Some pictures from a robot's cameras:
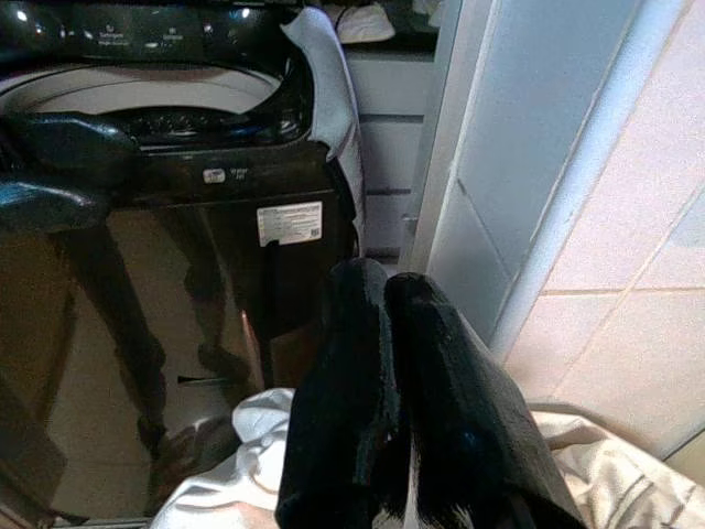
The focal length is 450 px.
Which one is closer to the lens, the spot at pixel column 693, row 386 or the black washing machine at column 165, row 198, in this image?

the spot at pixel column 693, row 386

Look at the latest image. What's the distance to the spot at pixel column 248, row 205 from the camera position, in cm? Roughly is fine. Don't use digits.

forty-five centimetres

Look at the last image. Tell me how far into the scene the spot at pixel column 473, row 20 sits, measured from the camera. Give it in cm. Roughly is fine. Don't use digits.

twenty-eight centimetres

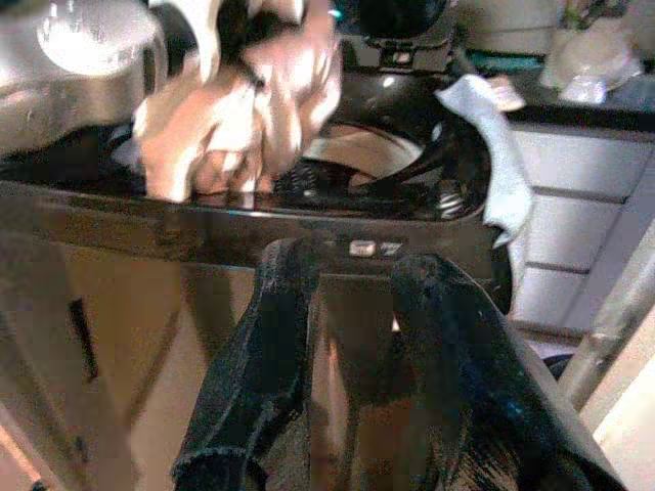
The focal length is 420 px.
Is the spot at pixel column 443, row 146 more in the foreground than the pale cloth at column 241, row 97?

no

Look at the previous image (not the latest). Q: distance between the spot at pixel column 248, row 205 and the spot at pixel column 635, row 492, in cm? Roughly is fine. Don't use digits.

thirty-nine centimetres

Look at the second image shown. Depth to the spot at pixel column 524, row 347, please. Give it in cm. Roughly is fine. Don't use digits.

six centimetres

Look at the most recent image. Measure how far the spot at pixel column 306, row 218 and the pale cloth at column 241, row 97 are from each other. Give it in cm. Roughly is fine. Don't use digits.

ten centimetres

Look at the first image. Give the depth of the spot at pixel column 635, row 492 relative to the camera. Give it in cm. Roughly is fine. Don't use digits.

twenty-eight centimetres

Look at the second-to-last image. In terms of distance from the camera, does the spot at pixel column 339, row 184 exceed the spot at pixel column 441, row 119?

yes

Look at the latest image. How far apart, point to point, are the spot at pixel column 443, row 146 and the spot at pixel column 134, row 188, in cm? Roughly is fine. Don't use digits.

thirty-two centimetres

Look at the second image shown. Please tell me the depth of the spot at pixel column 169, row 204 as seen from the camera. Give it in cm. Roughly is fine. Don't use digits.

thirty-three centimetres

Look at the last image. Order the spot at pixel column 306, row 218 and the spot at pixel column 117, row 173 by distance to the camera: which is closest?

the spot at pixel column 306, row 218

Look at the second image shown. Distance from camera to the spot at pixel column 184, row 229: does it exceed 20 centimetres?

yes

